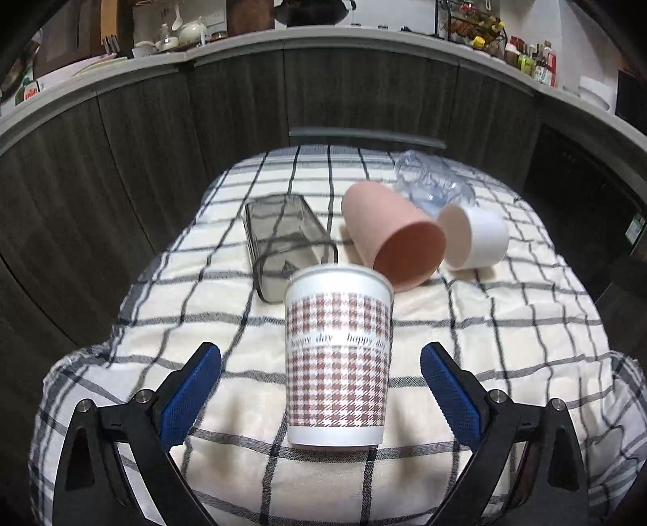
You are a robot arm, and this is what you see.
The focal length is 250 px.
camera depth of the paper cup located at (337, 356)	114 millimeters
pink cup pixel	(390, 234)
the white cup located at (473, 237) vs the spot at (346, 202) closest	the white cup located at (473, 237)
checked cloth visible	yes
